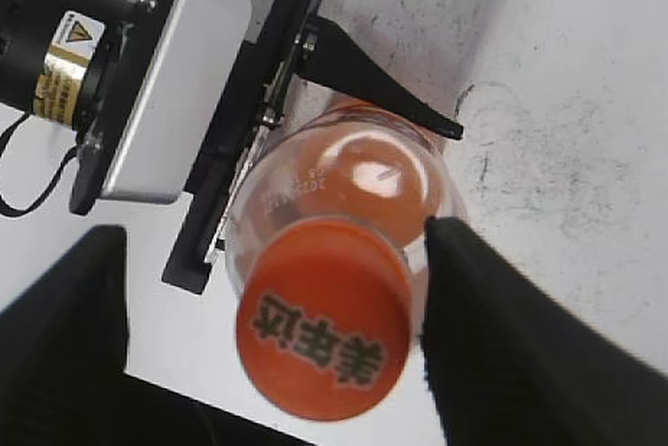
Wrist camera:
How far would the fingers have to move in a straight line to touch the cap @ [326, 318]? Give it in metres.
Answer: Looks like 0.014 m.
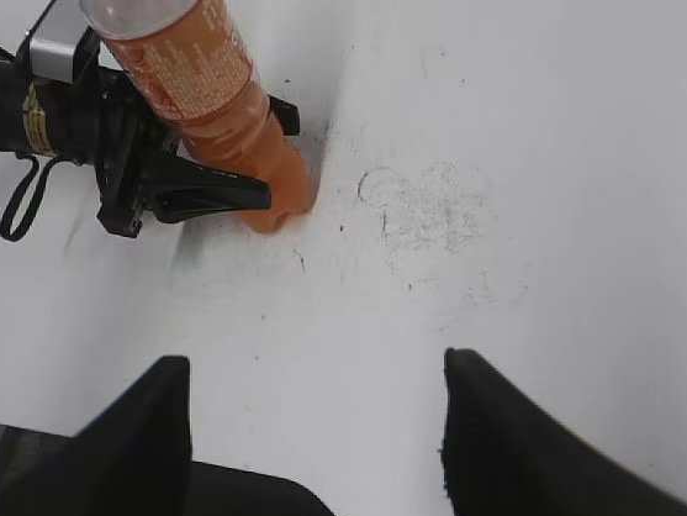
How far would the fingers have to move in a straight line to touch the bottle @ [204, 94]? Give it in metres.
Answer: Looks like 0.201 m.
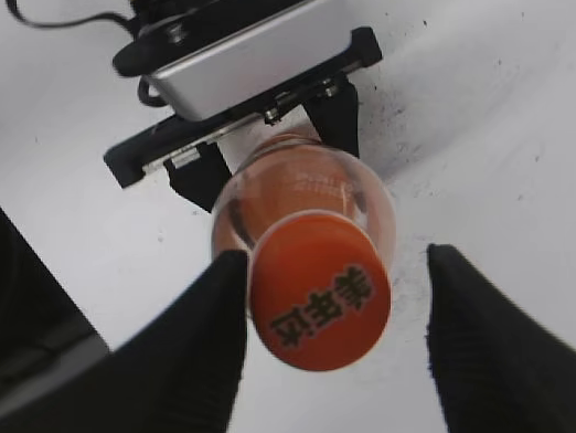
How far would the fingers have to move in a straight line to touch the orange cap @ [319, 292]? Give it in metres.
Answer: Looks like 0.012 m.
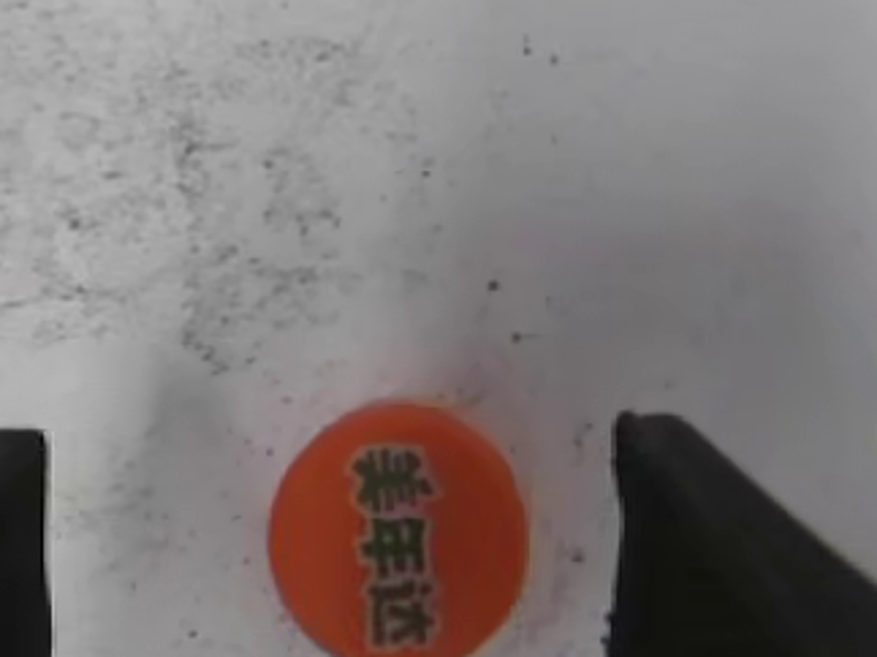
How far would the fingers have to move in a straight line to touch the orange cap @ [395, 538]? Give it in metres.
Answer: Looks like 0.024 m.
